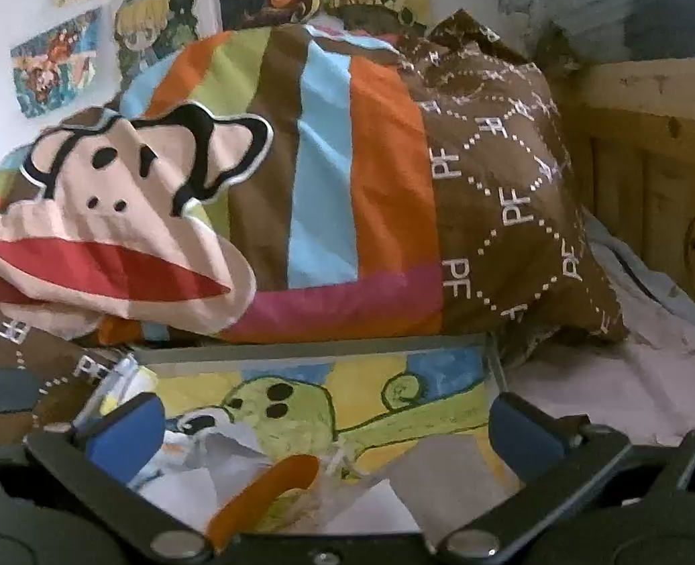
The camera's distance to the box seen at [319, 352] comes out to 19.9 in.
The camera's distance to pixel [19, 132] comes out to 57.4 in.
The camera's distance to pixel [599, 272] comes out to 18.7 in.
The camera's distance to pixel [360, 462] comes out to 15.1 in.
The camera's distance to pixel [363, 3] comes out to 47.7 in.
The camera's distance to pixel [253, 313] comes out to 19.7 in.
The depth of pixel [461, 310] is 18.4 in.
